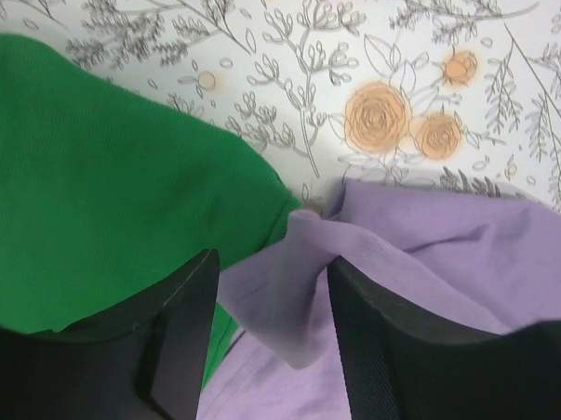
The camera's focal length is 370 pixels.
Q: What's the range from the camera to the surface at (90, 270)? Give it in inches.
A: Roughly 7.3 in.
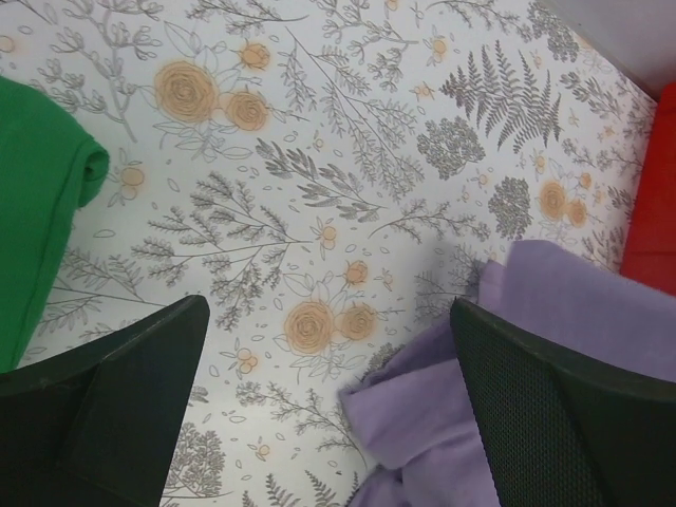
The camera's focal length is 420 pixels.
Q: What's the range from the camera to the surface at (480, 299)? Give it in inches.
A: Roughly 14.7 in.
